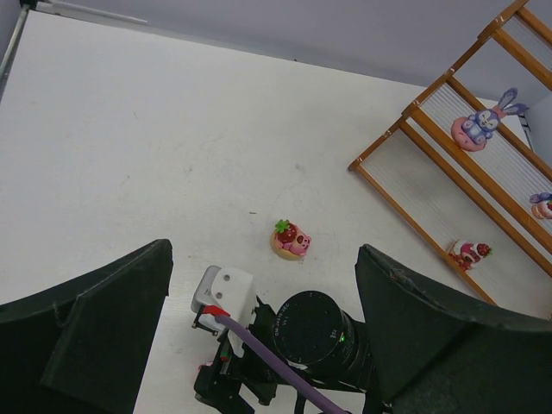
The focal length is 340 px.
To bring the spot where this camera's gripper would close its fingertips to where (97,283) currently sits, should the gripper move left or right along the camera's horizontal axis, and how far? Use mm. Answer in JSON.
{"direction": "left", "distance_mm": 44}

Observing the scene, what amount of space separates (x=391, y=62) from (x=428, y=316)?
0.817 metres

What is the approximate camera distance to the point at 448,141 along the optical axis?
52.1cm

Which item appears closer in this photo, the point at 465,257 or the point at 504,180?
the point at 504,180

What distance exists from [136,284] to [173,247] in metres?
0.408

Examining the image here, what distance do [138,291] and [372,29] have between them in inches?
29.25

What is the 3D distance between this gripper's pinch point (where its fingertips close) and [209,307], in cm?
16.7

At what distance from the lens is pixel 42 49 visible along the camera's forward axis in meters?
0.568

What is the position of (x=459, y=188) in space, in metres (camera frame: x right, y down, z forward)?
(0.386, -0.047, 0.703)

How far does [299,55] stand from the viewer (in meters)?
0.749

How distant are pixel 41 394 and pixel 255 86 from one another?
25.86 inches

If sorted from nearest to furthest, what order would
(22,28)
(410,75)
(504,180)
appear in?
1. (504,180)
2. (22,28)
3. (410,75)

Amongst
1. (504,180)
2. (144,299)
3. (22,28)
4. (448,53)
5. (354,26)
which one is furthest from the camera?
(448,53)

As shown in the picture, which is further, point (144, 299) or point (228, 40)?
point (228, 40)

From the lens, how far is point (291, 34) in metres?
0.698

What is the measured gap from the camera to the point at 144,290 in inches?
4.65

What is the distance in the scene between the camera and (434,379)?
0.077m

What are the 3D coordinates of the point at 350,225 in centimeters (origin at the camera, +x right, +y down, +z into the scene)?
(13.6, 2.6, 60.4)

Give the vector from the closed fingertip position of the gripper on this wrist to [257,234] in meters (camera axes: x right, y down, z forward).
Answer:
(-0.022, 0.021, 0.400)

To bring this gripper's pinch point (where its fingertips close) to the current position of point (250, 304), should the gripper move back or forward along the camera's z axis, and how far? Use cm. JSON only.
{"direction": "forward", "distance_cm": 17.6}

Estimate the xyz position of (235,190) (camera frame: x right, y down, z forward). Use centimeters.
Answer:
(-6.5, -3.4, 56.8)

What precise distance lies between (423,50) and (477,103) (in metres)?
0.236

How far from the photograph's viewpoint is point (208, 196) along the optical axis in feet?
1.807

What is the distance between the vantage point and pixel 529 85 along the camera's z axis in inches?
33.32

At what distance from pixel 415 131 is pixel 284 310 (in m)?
0.572

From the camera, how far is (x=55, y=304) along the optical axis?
0.077 m

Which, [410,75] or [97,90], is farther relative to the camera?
[410,75]
